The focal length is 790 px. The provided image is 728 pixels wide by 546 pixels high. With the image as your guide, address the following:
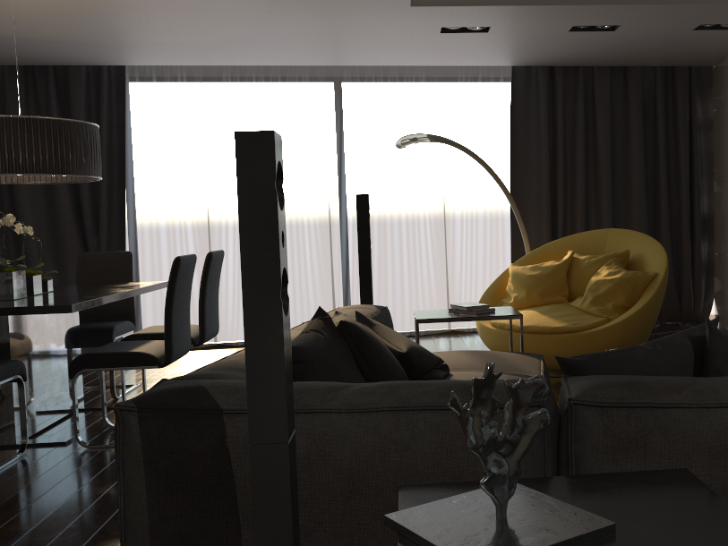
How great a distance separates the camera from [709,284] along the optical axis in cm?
748

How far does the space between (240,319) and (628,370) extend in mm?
5820

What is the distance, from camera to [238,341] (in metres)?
7.54

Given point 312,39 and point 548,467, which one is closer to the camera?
point 548,467

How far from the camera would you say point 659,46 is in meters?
6.25

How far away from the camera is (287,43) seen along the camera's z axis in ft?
20.1

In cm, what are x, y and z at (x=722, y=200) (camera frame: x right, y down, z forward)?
(335, -69, 703)

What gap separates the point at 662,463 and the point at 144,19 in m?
4.77

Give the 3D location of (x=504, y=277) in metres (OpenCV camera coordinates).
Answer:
(1.12, 0.03, 6.22)

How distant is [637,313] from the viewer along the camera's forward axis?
16.2ft

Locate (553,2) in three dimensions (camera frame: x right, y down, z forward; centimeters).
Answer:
(125, -179, 505)

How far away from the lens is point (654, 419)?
5.61ft

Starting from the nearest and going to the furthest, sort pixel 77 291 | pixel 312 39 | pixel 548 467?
pixel 548 467
pixel 77 291
pixel 312 39

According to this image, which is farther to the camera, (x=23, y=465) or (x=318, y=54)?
(x=318, y=54)

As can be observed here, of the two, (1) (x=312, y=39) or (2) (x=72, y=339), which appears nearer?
(2) (x=72, y=339)

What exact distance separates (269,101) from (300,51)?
1150 mm

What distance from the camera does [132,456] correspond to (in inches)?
77.5

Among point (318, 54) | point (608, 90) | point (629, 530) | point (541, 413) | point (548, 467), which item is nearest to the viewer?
point (629, 530)

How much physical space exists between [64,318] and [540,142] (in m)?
4.33

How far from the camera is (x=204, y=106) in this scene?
24.3ft

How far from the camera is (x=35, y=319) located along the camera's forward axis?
4.65 metres

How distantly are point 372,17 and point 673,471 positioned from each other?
4405mm

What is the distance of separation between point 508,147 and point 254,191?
20.8 feet
